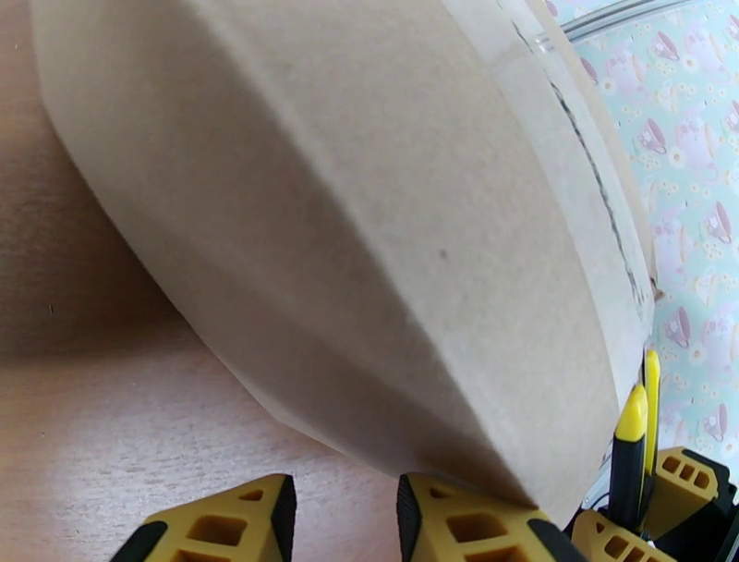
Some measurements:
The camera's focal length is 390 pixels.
- How much farther into the scene does the point at (617, 68) lie than the point at (190, 450), in inches?
- 11.9 inches
- So how far away from us is the point at (562, 408) in this picture, in inches?
- 2.5 inches
- distance from the point at (617, 68) to the point at (190, 450), in inches?
- 32.1 inches
- Measure how far the point at (562, 408) and the point at (586, 419) are from each other. Answer in inches.
- 0.6 inches
